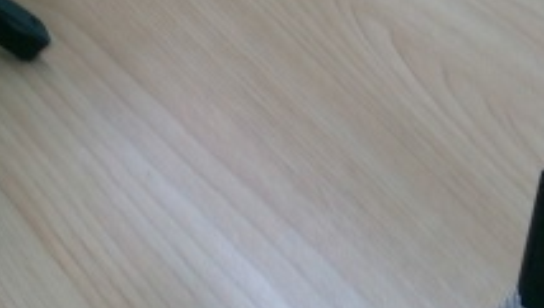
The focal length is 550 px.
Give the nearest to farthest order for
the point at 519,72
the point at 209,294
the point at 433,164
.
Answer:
the point at 209,294 → the point at 433,164 → the point at 519,72

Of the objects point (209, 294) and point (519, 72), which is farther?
point (519, 72)

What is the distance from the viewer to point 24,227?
20.4 centimetres

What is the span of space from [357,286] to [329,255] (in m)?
0.014

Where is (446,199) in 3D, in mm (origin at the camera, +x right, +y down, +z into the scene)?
(65, 17, 220)

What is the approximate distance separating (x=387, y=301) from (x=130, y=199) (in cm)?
10.2

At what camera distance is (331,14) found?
267 millimetres

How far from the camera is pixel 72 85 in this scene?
240 millimetres

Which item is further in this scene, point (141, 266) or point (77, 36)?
point (77, 36)

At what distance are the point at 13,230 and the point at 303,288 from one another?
112 mm

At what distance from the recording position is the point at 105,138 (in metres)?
0.226

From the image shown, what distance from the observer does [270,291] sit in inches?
7.77

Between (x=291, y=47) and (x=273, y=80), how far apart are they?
21 millimetres

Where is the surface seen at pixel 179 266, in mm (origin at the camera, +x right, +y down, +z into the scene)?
(-34, 41, 200)

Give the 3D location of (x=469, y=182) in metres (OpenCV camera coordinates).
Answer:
(0.075, 0.011, 0.224)

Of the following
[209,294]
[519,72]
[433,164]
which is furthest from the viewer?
[519,72]

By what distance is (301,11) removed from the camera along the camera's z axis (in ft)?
0.878

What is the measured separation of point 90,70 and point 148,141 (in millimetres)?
49

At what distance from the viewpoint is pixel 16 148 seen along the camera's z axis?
0.221 m

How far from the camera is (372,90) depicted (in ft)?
0.805

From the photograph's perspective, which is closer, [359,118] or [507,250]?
[507,250]

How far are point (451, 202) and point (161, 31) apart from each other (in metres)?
0.147

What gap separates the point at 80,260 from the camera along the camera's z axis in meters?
0.198
